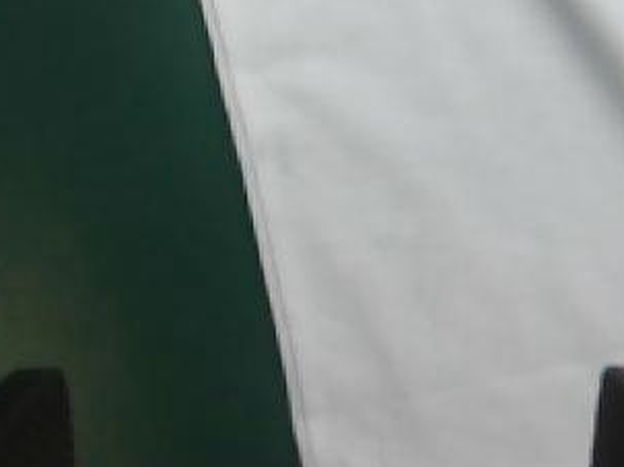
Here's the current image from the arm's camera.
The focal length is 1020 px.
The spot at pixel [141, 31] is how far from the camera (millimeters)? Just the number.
265
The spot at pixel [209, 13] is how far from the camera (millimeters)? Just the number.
263
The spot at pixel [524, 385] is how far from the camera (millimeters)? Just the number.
265
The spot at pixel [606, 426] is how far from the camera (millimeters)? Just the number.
114
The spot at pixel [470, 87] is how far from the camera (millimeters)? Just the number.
260
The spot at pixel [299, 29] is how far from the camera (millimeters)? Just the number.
261
